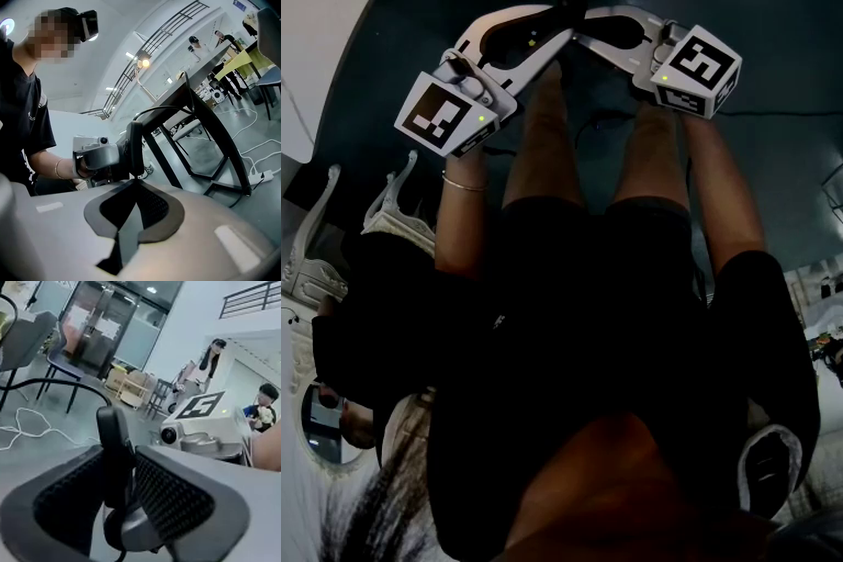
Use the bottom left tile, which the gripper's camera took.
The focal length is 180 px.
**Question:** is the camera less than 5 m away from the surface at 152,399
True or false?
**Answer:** true

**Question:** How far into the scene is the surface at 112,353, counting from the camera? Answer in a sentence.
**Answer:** That's 4.43 m.

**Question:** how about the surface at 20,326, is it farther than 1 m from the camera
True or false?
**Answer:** false

